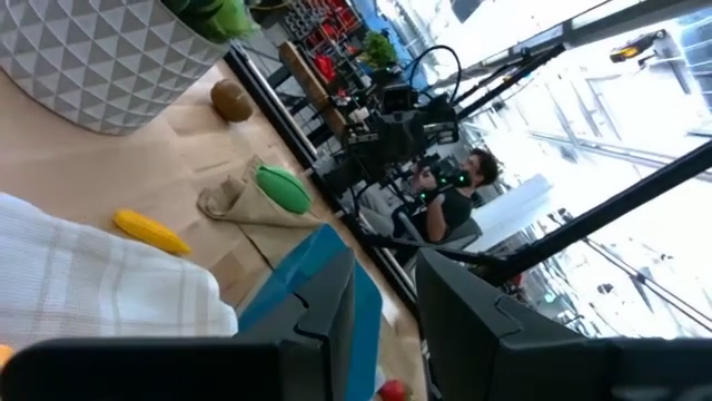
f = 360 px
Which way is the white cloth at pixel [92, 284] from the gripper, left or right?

left

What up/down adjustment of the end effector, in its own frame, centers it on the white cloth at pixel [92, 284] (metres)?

down by 0.053

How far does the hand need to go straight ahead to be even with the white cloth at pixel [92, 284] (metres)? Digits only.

0.072

